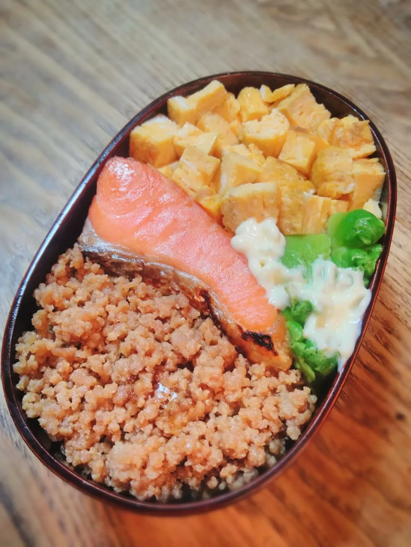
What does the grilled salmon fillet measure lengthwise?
4.1 inches
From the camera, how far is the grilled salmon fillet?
10.0 inches
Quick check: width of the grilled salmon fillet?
1.4 inches
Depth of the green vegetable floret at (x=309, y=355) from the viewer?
9.3 inches
